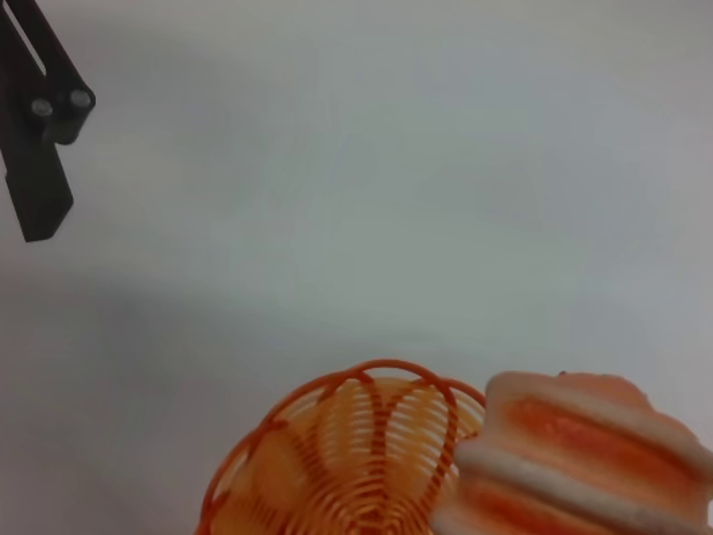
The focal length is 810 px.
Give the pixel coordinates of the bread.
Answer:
[570,501]

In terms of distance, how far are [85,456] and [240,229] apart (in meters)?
0.12

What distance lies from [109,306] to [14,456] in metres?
0.07

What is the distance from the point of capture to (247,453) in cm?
29.9

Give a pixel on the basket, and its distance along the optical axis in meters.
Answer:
[329, 514], 0.301 meters

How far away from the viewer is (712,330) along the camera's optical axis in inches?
16.13

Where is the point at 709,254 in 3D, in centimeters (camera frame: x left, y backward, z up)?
(-18.9, -43.9, 0.7)

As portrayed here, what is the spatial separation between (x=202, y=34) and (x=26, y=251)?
0.15 m

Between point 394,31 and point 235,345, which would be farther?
point 394,31

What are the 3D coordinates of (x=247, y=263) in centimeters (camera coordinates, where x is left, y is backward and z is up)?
(4.7, -35.0, 0.2)

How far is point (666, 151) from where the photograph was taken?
47.5 centimetres

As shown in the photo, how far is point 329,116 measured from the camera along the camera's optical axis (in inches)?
16.18

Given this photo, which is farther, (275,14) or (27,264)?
(275,14)

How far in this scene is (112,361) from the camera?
12.17 inches

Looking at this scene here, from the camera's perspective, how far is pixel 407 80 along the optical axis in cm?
44.2

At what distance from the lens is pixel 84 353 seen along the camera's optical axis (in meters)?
0.31

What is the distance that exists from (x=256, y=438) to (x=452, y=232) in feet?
0.49

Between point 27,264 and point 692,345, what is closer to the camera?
point 27,264

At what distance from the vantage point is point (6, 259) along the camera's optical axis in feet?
1.04
